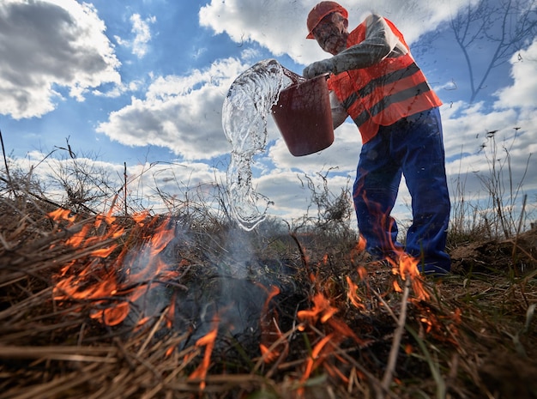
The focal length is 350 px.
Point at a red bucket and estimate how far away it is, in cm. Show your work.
Pixel: (305, 116)
Opposite edges: (304, 154), (307, 80)
Span in the image = sqrt((307 - 304)**2 + (154 - 80)**2) = 74 px
Real span ~ 28.3 cm
Distance from the camera = focal length * real span / span in the image = 350 * 28.3 / 74 = 133.9 cm
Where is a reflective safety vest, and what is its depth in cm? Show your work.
Pixel: (383, 88)
Opposite edges: (328, 87), (434, 92)
Span in the image = sqrt((434 - 328)**2 + (92 - 87)**2) = 106 px
Real span ~ 44.2 cm
Distance from the camera = focal length * real span / span in the image = 350 * 44.2 / 106 = 145.9 cm
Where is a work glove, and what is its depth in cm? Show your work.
Pixel: (318, 69)
Opposite edges: (302, 75), (333, 63)
Span in the image = sqrt((333 - 302)**2 + (75 - 63)**2) = 33 px
Real span ~ 11.9 cm
Distance from the camera = focal length * real span / span in the image = 350 * 11.9 / 33 = 126.2 cm
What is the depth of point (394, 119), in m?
1.47
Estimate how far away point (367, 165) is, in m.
1.70
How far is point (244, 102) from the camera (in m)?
1.25
